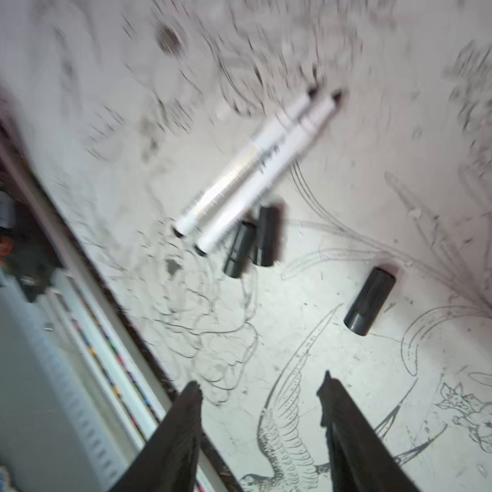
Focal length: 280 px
in-plane offset from the gripper's centerline to the small black cap @ (264, 255): 4 mm to the right, 4 mm up
gripper approach distance the small black cap @ (264, 255): 85 mm
